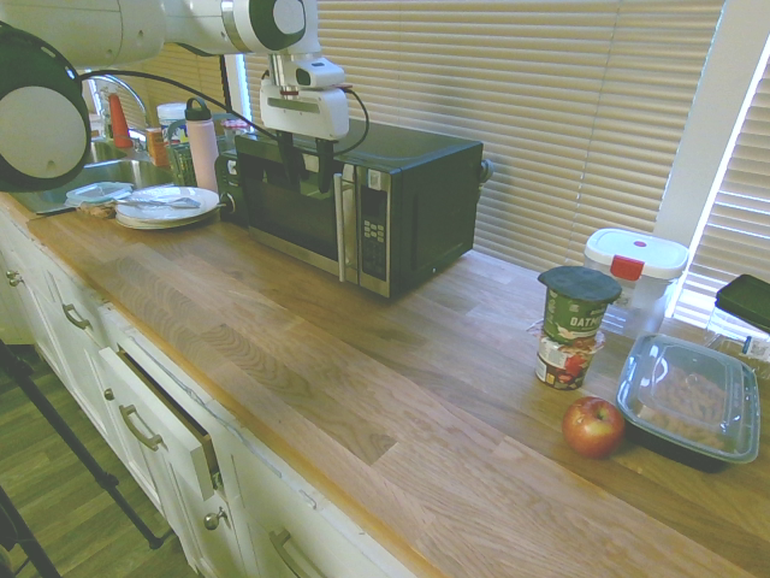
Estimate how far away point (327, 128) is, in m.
0.749
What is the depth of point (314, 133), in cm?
77.7
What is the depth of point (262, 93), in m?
0.830
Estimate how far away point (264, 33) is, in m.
0.634
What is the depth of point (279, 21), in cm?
63.8
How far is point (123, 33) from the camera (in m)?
0.453
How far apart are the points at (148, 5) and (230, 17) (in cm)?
19.1
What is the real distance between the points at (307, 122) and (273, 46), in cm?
13.9
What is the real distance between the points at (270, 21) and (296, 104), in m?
0.163
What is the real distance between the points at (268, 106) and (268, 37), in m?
0.198
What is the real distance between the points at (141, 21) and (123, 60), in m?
0.046
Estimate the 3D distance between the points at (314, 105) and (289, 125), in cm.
8.0
